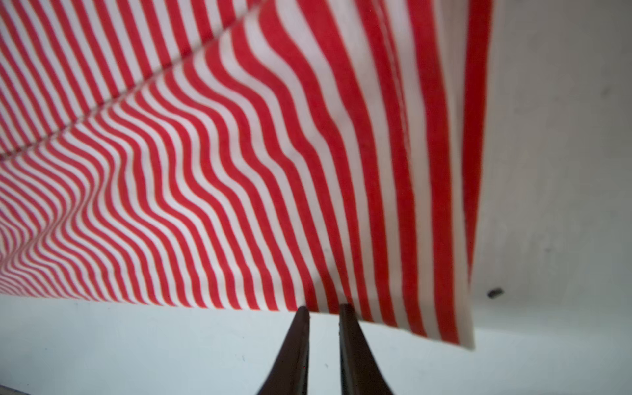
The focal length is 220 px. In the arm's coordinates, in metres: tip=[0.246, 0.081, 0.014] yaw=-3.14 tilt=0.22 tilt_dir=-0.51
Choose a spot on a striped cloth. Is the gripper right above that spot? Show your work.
Striped cloth: at (262, 173)
Spot straight below the gripper: (323, 304)
Error right in the picture ≈ -0.026 m
Error up in the picture ≈ 0.057 m
Picture right, in the arm's axes = (cos(yaw), sin(yaw)) = (cos(-3.14), sin(-3.14)) = (-1.000, -0.002)
Picture up, in the arm's axes = (-sin(yaw), cos(yaw)) = (0.002, -1.000)
Move = error right · picture right + error up · picture up = -0.026 · (-1.000, -0.002) + 0.057 · (0.002, -1.000) = (0.026, -0.057) m
Target = tip + move = (0.246, 0.081) + (0.026, -0.057) = (0.272, 0.024) m
Length of the move = √(0.026² + (-0.057)²) = 0.063 m
Lined up (within 0.02 m)? 0.063 ≥ 0.02, so no
